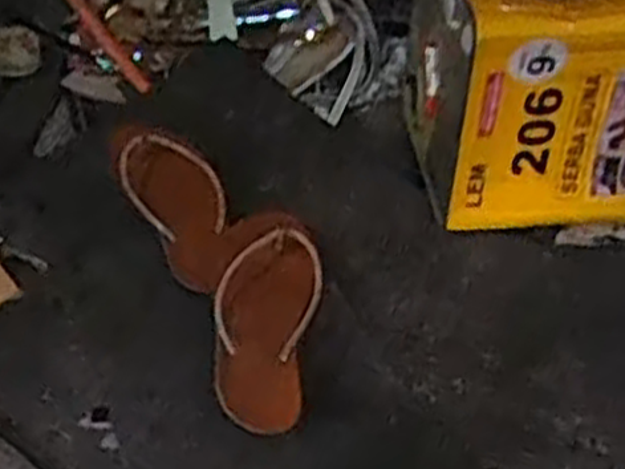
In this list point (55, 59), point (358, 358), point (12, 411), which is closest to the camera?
point (12, 411)

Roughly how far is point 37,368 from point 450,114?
1.484 ft

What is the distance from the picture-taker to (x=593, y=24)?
2.826 ft

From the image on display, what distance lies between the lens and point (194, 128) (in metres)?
1.048

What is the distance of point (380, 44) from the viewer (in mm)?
1095

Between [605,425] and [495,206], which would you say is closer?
[605,425]

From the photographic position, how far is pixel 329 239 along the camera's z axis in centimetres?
96.9

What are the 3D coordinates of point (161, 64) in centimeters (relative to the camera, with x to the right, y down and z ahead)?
(-16.2, -18.2, 107.4)

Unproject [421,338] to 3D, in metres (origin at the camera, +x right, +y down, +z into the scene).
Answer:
(0.094, 0.090, 0.892)

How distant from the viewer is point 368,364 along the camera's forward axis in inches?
34.27

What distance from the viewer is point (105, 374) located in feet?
2.690

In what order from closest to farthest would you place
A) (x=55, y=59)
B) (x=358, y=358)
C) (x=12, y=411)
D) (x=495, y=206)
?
(x=12, y=411)
(x=358, y=358)
(x=495, y=206)
(x=55, y=59)

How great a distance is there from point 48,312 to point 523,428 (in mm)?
408

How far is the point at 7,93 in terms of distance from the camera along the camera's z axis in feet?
3.547

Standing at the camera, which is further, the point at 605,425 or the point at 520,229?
the point at 520,229

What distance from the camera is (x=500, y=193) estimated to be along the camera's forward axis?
0.957 metres

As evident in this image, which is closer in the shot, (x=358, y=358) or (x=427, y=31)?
(x=358, y=358)

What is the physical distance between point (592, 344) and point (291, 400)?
261 millimetres

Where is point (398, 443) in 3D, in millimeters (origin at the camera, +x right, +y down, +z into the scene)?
(68, 166, 815)

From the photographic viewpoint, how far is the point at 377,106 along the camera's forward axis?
3.665ft

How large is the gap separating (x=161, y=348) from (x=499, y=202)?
35.0 cm

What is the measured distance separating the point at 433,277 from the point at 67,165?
419mm

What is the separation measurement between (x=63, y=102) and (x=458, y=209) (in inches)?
17.35
